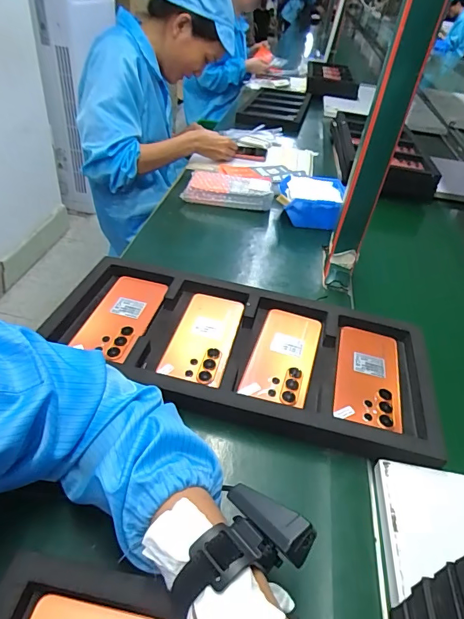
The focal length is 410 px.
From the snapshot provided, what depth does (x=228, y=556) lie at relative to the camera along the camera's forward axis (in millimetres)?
277

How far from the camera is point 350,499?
1.367ft

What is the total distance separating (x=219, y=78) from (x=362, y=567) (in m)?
2.050

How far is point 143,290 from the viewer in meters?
0.606

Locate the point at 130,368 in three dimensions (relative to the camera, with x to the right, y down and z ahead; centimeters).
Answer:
(-11.5, 6.7, 46.9)

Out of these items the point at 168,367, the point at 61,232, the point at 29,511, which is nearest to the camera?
the point at 29,511

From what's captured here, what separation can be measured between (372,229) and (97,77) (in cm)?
73.5

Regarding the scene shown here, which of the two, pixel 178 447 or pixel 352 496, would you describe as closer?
pixel 178 447

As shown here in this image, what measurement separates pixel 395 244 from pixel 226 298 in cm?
62.8

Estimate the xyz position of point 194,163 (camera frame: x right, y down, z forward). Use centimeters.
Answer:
(-9.8, -37.5, 106.4)

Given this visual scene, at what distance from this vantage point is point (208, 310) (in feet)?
1.914

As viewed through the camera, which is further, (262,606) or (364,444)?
(364,444)

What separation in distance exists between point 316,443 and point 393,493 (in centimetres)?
8.8

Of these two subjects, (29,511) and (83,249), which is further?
(83,249)

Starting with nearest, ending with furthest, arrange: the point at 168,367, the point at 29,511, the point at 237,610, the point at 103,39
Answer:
the point at 237,610 → the point at 29,511 → the point at 168,367 → the point at 103,39

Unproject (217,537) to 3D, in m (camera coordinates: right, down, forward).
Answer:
(-0.010, 0.159, 0.288)

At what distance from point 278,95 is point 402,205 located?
37.07 inches

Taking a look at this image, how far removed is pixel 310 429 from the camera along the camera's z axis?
0.441m

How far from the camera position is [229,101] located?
2.014 metres

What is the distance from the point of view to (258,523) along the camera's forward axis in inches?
12.16

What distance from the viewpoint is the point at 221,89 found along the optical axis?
1981 millimetres

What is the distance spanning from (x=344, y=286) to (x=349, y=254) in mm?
52

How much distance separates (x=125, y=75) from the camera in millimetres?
916
